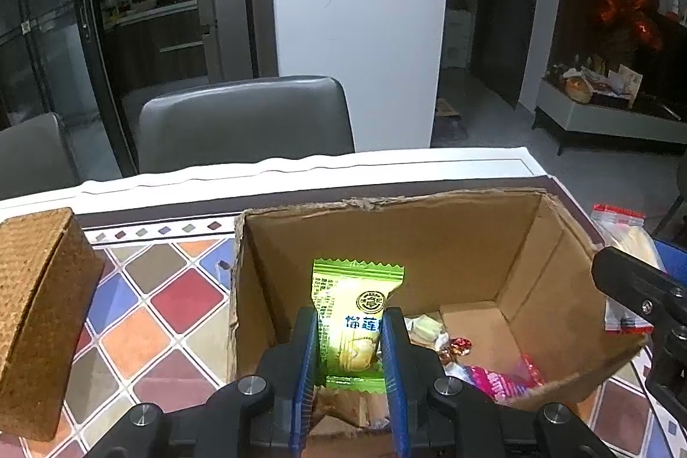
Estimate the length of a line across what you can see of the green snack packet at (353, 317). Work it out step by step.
Physical span ≈ 4.4 cm
Edges: (347, 388), (359, 261)
Apparent span = sqrt((359 - 347)^2 + (388 - 261)^2) = 128 px
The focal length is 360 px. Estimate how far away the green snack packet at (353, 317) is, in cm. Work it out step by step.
Distance from the camera = focal length * physical span / apparent span = 360 * 4.4 / 128 = 12.4 cm
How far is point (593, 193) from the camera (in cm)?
171.3
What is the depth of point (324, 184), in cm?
50.9
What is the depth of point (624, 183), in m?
1.805
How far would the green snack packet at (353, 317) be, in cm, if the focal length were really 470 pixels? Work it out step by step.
Distance from the camera = focal length * physical span / apparent span = 470 * 4.4 / 128 = 16.2 cm
